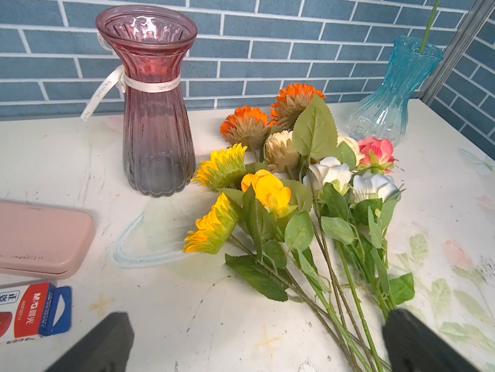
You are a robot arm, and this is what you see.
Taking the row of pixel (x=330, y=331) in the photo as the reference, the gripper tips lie above it.
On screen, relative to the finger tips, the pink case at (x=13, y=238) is higher.
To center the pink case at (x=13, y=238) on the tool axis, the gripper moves 26.5 centimetres left and 11.3 centimetres down.
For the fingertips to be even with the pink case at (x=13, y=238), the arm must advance 16.4 centimetres.
